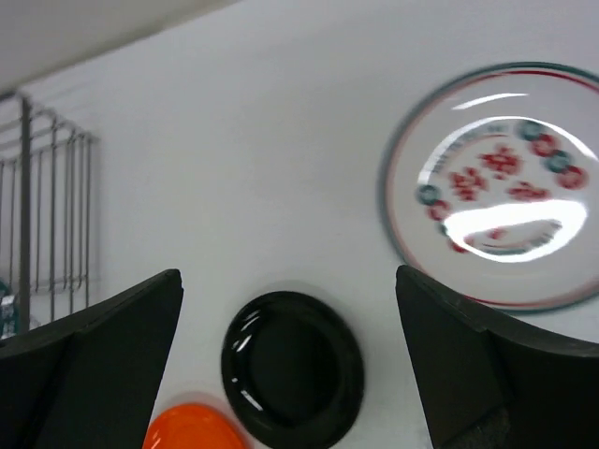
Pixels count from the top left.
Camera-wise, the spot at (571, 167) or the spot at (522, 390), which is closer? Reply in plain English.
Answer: The spot at (522, 390), by the look of it.
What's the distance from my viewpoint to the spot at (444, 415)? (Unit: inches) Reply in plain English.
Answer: I'd estimate 4.0 inches.
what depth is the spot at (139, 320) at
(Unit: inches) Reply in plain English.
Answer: It's 4.3 inches away.
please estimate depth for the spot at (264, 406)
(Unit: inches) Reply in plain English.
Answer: Around 14.2 inches.
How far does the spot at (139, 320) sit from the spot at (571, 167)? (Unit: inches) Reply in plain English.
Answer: I get 12.8 inches.
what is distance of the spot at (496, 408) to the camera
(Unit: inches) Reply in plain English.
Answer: 2.9 inches.
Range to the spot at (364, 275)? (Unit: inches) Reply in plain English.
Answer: Looks like 13.6 inches.
